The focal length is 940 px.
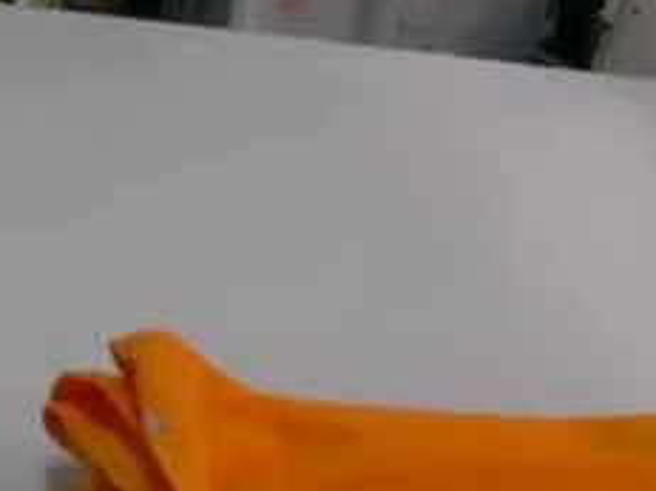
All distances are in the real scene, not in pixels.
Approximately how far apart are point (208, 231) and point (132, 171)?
0.199 feet

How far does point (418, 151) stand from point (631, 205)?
0.118m

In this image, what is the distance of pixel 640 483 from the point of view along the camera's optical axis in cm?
30.9

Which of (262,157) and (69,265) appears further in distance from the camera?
(262,157)

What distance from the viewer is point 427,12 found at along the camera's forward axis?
7.006ft

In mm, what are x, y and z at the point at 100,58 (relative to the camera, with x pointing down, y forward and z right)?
(-115, 567, -140)

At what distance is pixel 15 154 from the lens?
17.16 inches

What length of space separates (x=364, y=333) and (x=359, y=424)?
0.087 m

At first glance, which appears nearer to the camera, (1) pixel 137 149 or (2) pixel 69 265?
(2) pixel 69 265

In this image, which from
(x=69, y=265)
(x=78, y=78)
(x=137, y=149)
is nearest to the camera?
(x=69, y=265)

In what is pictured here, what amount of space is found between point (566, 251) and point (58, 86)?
283mm

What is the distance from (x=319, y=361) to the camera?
1.152ft

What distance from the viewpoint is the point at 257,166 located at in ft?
1.589

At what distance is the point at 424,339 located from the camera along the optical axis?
0.383 metres

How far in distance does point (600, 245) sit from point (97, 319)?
271 millimetres

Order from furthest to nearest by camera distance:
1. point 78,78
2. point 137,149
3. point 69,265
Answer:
point 78,78
point 137,149
point 69,265

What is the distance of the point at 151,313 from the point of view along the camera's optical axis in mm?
352

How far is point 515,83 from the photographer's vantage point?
2.284ft

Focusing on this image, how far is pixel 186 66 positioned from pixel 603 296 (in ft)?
0.938

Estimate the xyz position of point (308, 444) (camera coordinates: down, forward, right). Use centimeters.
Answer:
(6.0, 28.4, -0.7)

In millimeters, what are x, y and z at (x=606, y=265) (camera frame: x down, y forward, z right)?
(11, 481, 130)

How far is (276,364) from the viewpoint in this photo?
343 millimetres
